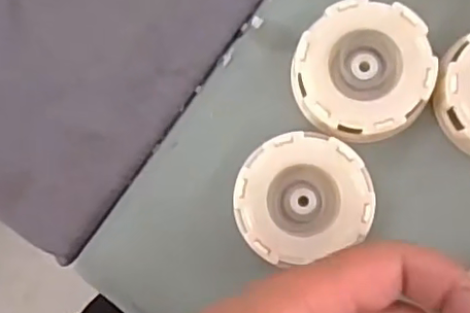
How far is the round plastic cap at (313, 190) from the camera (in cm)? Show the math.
Edges: (232, 198), (376, 198)
Physical size ~ 6.6 cm
Apparent size = 376 - 232 = 144 px
Focal length ~ 630 px
Depth = focal length * physical size / apparent size = 630 * 6.6 / 144 = 28.9 cm
